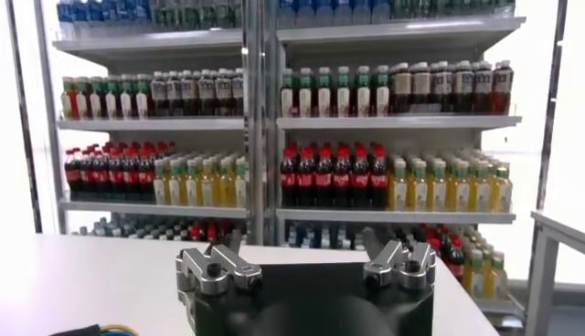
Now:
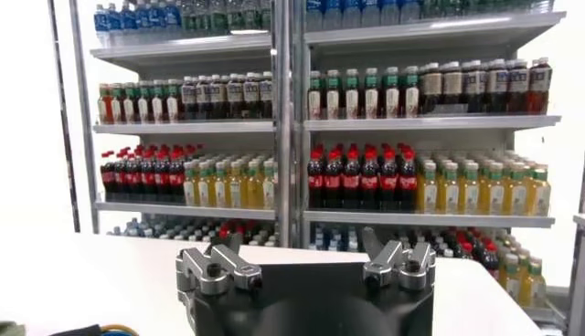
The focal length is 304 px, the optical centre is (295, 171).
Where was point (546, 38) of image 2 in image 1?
[509, 42]
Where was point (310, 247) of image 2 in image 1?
[283, 245]
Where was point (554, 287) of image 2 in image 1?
[514, 280]
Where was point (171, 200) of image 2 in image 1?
[140, 199]
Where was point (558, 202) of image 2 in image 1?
[518, 199]
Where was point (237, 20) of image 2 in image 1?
[209, 15]
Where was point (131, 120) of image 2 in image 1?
[98, 116]
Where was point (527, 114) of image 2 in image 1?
[491, 114]
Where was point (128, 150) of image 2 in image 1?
[96, 147]
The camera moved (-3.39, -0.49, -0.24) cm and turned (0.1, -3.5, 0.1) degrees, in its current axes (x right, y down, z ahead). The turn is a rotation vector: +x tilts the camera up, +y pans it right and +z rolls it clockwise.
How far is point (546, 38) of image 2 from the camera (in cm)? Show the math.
Match in image 1: (509, 42)
Lens distortion: small
With the camera's turn undone = (509, 42) rotated by (-0.1, 3.5, -0.1) degrees = (538, 36)
Parallax in x = 538 − 546 = -8 px, too small to triangulate
Estimated depth ≈ 135.5 cm
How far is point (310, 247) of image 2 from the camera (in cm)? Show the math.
Match in image 1: (283, 245)
Lens distortion: small
With the camera's turn undone = (283, 245) rotated by (-0.1, 3.5, -0.1) degrees = (302, 246)
Parallax in x = 302 − 310 = -8 px, too small to triangulate
Estimated depth ≈ 124.4 cm
